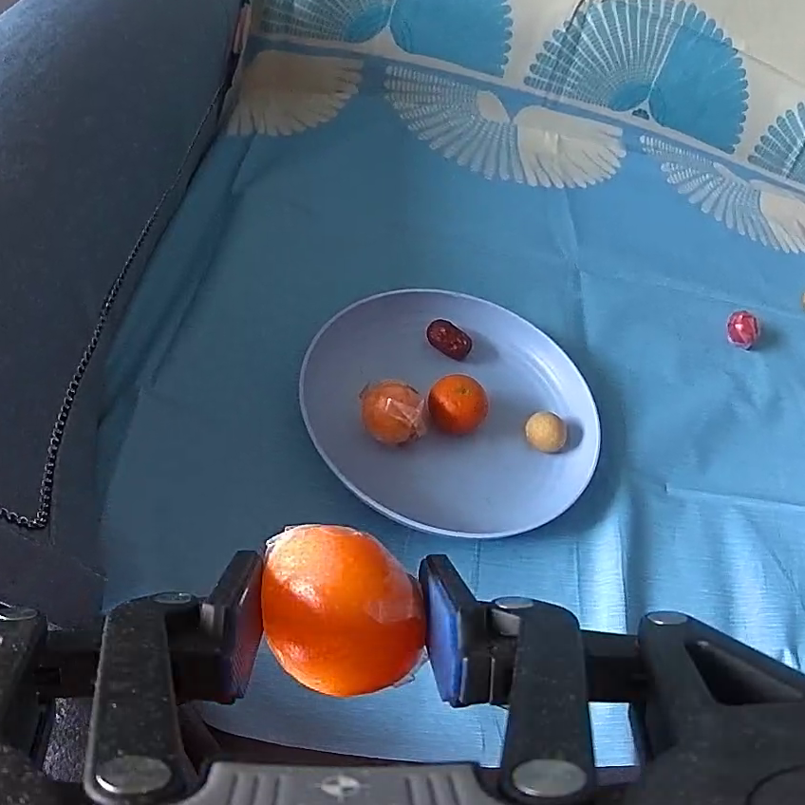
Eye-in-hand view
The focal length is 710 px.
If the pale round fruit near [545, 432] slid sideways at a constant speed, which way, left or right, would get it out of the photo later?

left

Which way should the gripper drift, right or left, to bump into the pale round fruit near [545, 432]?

right

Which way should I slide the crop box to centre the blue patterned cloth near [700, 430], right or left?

right

